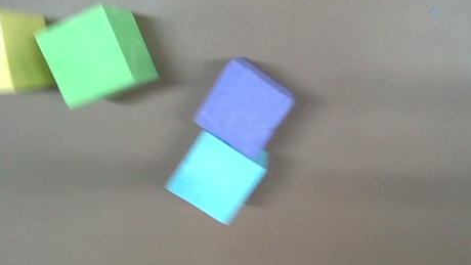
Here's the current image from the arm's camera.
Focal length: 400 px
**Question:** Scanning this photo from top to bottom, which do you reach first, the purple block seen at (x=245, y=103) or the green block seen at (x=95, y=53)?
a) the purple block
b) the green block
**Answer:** b

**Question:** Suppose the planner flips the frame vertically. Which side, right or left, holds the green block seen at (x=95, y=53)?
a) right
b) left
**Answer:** b

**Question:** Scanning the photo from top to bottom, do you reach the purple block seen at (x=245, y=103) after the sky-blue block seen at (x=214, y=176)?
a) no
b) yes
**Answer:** a

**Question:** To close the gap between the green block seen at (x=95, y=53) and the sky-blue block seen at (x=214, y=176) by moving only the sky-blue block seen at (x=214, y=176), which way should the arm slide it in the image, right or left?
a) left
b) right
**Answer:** a

